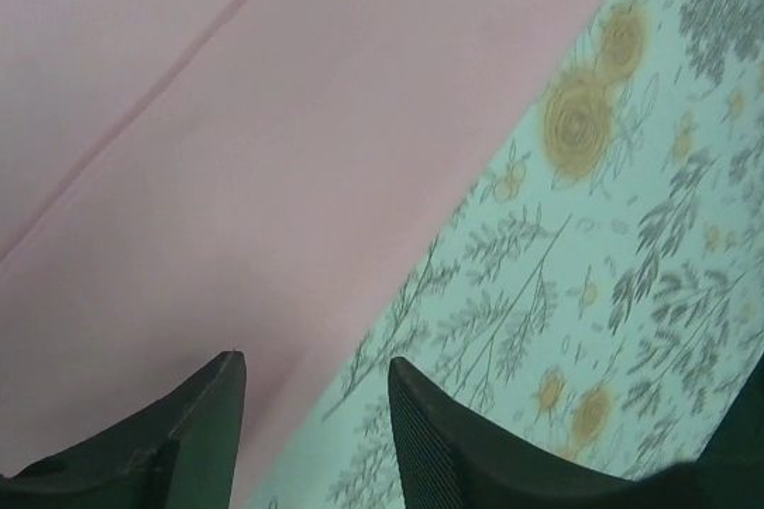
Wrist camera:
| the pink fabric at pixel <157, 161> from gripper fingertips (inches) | 2.8 |
